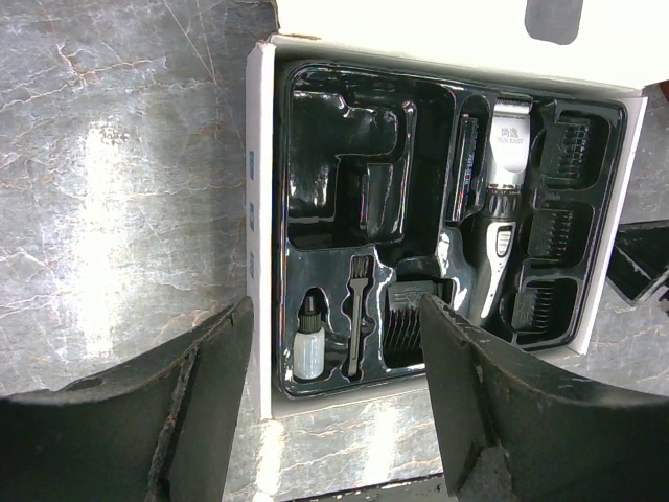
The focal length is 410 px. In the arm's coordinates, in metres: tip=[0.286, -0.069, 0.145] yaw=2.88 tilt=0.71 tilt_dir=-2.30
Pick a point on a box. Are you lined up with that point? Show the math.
Box: at (356, 31)
Where the gripper would land, going straight down: (283, 252)
Gap right in the picture ≈ 0.038 m
Gap up in the picture ≈ 0.110 m
Picture right, in the arm's axes = (cos(yaw), sin(yaw)) = (cos(2.88), sin(2.88)) = (-0.966, 0.259)
Picture up, in the arm's axes = (-sin(yaw), cos(yaw)) = (-0.259, -0.966)
Move = gap right · picture right + gap up · picture up = 0.038 · (-0.966, 0.259) + 0.110 · (-0.259, -0.966) = (-0.065, -0.096) m
Goal = tip + move = (0.286, -0.069) + (-0.065, -0.096) = (0.221, -0.165) m
Distance to move = √((-0.065)² + (-0.096)²) = 0.116 m
Lined up (within 0.02 m)? 0.116 ≥ 0.02, so no
